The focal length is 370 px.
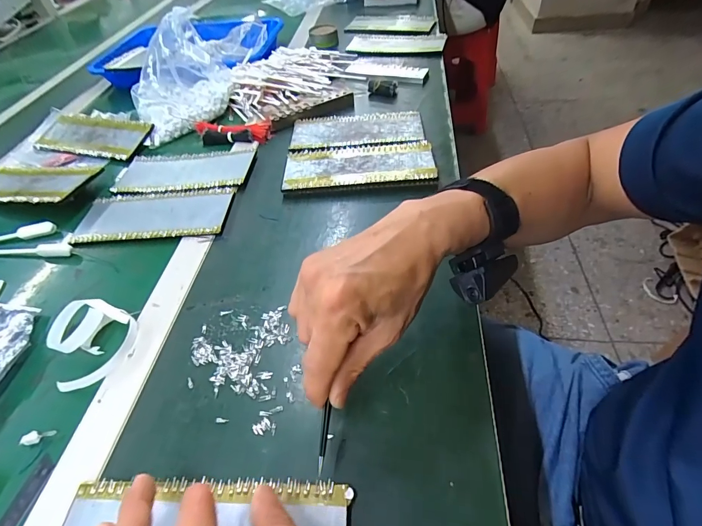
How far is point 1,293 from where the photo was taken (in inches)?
16.49

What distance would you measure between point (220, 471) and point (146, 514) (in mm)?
66

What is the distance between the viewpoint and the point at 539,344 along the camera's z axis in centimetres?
52.2

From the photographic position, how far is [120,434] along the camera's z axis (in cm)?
30.2

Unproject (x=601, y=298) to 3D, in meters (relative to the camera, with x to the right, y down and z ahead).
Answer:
(0.797, 0.113, 1.185)

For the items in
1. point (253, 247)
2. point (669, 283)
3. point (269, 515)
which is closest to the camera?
point (269, 515)

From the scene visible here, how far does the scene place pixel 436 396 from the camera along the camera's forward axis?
0.305 metres

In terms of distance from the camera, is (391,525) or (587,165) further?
(587,165)

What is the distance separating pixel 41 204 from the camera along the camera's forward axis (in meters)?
0.490

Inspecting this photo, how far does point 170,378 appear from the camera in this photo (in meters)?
0.334

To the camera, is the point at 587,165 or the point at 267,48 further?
the point at 267,48

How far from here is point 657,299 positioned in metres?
1.174

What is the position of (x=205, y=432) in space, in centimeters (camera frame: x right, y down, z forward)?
(-11.7, 13.6, 29.9)

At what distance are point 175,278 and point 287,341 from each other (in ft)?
0.522

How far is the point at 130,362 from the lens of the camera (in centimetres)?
34.6

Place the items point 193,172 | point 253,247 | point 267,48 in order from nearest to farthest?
1. point 253,247
2. point 193,172
3. point 267,48

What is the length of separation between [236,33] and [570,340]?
3.811 ft

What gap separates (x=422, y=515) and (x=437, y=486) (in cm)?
2.1

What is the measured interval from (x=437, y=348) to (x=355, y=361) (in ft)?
0.342

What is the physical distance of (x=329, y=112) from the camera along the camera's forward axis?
23.68 inches

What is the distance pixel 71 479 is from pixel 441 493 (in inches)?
10.84

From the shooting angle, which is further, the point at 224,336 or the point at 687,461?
the point at 224,336

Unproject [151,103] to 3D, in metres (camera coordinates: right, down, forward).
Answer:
(-0.332, -0.265, 0.619)
